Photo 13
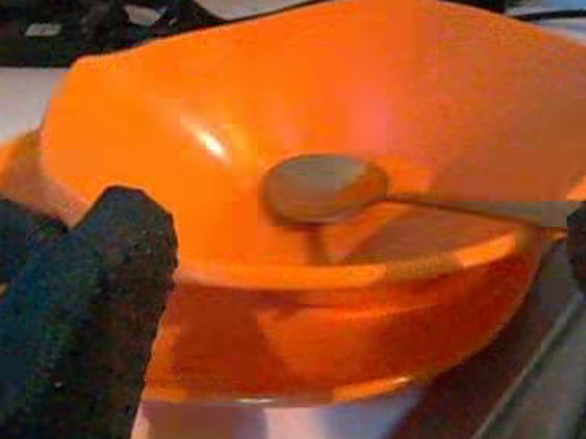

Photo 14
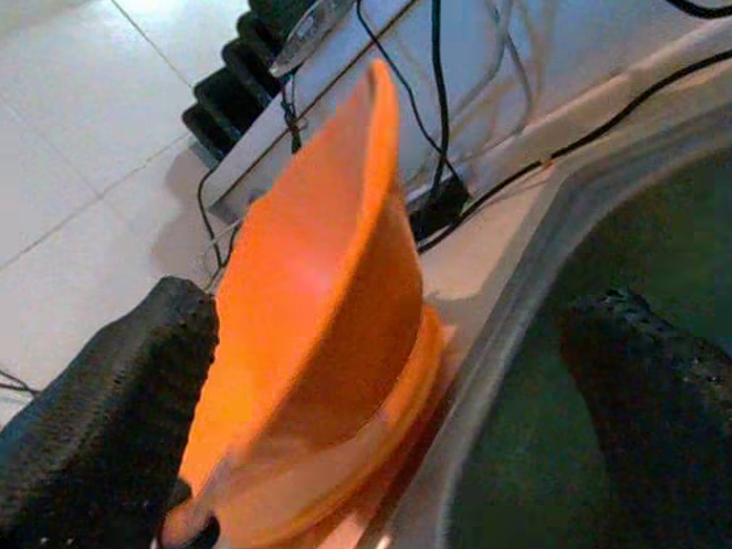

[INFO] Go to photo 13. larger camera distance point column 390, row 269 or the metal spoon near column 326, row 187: the metal spoon near column 326, row 187
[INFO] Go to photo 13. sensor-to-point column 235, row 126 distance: 275 mm
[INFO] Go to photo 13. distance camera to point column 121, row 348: 82 mm
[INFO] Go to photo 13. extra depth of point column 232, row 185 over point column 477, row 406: 77 mm
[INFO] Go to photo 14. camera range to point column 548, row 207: 446 mm
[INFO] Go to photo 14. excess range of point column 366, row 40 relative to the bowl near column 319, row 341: 387 mm
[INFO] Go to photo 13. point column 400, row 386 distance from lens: 178 mm
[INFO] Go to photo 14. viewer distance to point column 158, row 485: 74 mm
